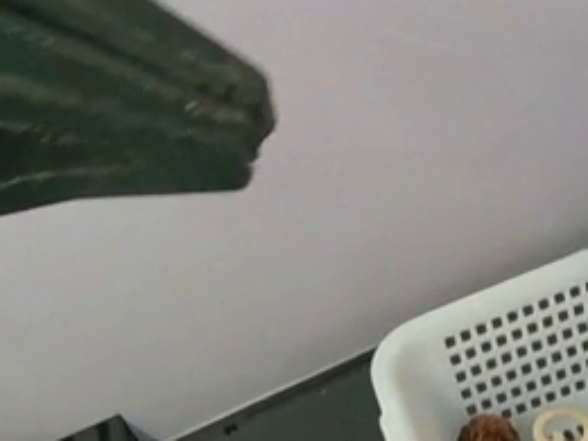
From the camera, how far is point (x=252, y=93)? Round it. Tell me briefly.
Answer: The camera is 12 centimeters from point (x=252, y=93).
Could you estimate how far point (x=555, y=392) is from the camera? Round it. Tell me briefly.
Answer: 57 centimeters from the camera.
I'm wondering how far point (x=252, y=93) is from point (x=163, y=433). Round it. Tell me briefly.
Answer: Just about 65 centimeters.
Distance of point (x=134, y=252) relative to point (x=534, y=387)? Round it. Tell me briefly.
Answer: It's about 29 centimeters.
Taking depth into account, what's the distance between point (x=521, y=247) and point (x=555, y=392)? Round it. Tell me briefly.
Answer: approx 19 centimeters
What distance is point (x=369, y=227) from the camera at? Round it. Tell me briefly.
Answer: Depth: 67 centimeters.
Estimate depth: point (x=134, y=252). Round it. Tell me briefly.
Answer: Somewhere near 62 centimeters.
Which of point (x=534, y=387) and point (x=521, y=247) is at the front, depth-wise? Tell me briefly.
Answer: Point (x=534, y=387) is closest.
